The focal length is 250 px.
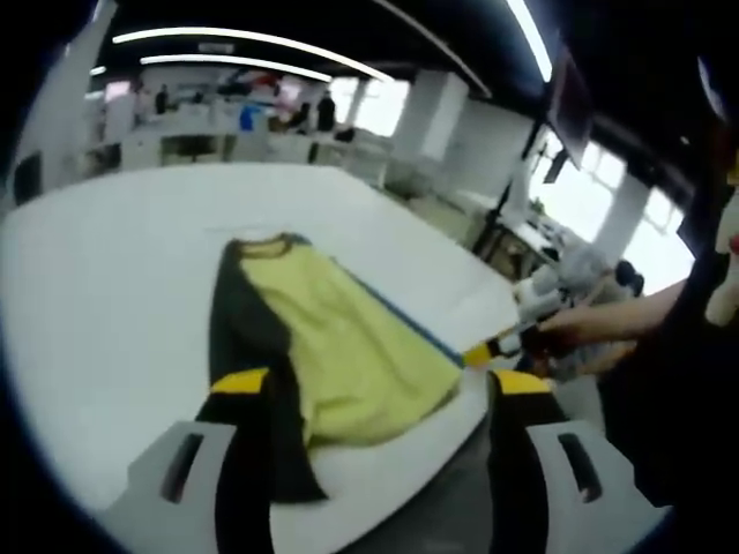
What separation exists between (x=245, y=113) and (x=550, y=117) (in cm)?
238.6

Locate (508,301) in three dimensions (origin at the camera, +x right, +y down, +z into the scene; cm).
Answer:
(35.9, 9.0, 61.3)

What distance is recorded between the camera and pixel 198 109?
4.429ft

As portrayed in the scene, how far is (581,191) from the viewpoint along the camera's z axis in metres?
3.16

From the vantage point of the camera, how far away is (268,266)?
40.9cm

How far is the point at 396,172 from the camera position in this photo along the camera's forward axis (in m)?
3.36

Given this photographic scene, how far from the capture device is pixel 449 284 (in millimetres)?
585

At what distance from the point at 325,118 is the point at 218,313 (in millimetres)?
4391

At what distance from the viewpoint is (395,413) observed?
25.9cm

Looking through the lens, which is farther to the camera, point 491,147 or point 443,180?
point 443,180

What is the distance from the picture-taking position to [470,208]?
2223 millimetres

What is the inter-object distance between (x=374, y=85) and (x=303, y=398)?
650.1 centimetres

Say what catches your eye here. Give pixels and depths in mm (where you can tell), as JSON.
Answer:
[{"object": "table", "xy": [105, 289]}, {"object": "garment", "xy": [335, 341], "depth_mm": 326}]

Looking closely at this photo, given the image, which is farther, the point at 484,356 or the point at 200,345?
the point at 484,356

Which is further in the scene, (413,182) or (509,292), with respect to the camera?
(413,182)

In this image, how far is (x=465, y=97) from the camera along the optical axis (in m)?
4.10

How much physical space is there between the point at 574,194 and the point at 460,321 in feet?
15.12

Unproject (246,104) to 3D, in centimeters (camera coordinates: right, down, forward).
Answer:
(-126.6, -157.0, 169.7)
